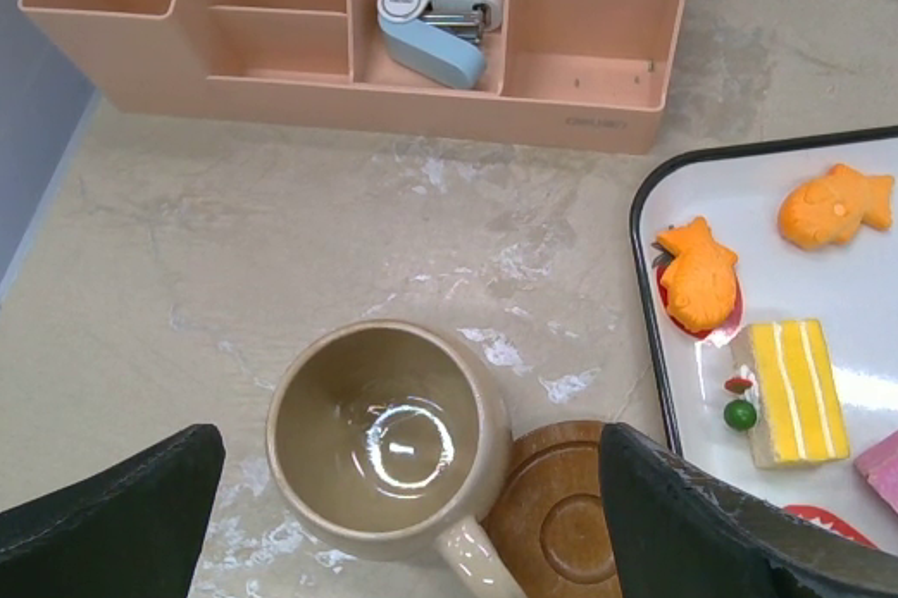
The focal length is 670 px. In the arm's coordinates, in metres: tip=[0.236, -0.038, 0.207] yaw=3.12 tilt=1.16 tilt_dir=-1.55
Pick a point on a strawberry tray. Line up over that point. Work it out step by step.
Strawberry tray: at (897, 295)
Spot straight below the gripper: (450, 484)
Error right in the image ≈ 0.219 m
Error up in the image ≈ 0.096 m
Image right, in the arm's axes = (cos(yaw), sin(yaw)) = (cos(3.12), sin(3.12)) = (-1.000, 0.022)
Image up, in the arm's axes = (-sin(yaw), cos(yaw)) = (-0.022, -1.000)
Move = error right · image right + error up · image up = 0.219 · (-1.000, 0.022) + 0.096 · (-0.022, -1.000) = (-0.221, -0.091) m
New position = tip + move = (0.236, -0.038) + (-0.221, -0.091) = (0.015, -0.129) m
Distance to move = √((-0.221)² + (-0.091)²) = 0.239 m
Lined up to begin with (within 0.02 m)? 0.239 ≥ 0.02, so no
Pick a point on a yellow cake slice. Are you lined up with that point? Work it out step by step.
Yellow cake slice: at (798, 431)
Spot straight below the gripper: (450, 484)
Error right in the image ≈ 0.149 m
Error up in the image ≈ 0.025 m
Image right, in the arm's axes = (cos(yaw), sin(yaw)) = (cos(3.12), sin(3.12)) = (-1.000, 0.022)
Image up, in the arm's axes = (-sin(yaw), cos(yaw)) = (-0.022, -1.000)
Move = error right · image right + error up · image up = 0.149 · (-1.000, 0.022) + 0.025 · (-0.022, -1.000) = (-0.150, -0.022) m
New position = tip + move = (0.236, -0.038) + (-0.150, -0.022) = (0.086, -0.060) m
Distance to move = √((-0.150)² + (-0.022)²) = 0.152 m
Lined up (within 0.02 m)? 0.152 ≥ 0.02, so no
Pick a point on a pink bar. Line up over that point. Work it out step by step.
Pink bar: at (897, 466)
Spot straight below the gripper: (450, 484)
Error right in the image ≈ 0.194 m
Error up in the image ≈ 0.010 m
Image right, in the arm's axes = (cos(yaw), sin(yaw)) = (cos(3.12), sin(3.12)) = (-1.000, 0.022)
Image up, in the arm's axes = (-sin(yaw), cos(yaw)) = (-0.022, -1.000)
Move = error right · image right + error up · image up = 0.194 · (-1.000, 0.022) + 0.010 · (-0.022, -1.000) = (-0.194, -0.006) m
New position = tip + move = (0.236, -0.038) + (-0.194, -0.006) = (0.042, -0.044) m
Distance to move = √((-0.194)² + (-0.006)²) = 0.194 m
Lined up to begin with (within 0.02 m)? 0.194 ≥ 0.02, so no
